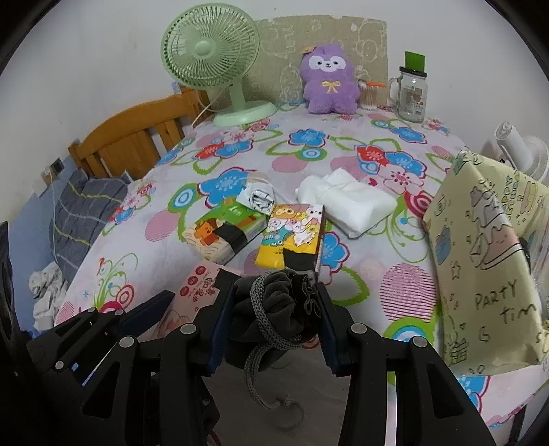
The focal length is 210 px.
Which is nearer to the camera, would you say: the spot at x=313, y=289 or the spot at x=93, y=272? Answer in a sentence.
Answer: Of the spot at x=313, y=289 and the spot at x=93, y=272, the one in front from the camera's view is the spot at x=313, y=289.
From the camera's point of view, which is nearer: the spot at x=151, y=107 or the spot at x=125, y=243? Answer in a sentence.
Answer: Between the spot at x=151, y=107 and the spot at x=125, y=243, the lens is nearest to the spot at x=125, y=243.
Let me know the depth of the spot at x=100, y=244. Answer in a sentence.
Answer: From the look of it, the spot at x=100, y=244 is 25.2 cm from the camera.
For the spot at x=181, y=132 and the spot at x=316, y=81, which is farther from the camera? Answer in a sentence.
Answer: Depth comparison of the spot at x=181, y=132 and the spot at x=316, y=81: the farther is the spot at x=181, y=132.
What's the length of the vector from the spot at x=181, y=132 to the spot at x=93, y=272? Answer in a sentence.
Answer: The spot at x=93, y=272 lies at a distance from the spot at x=181, y=132 of about 62.1 cm.
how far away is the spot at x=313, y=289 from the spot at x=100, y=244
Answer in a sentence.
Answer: The actual distance between the spot at x=100, y=244 and the spot at x=313, y=289 is close to 32.8 cm.
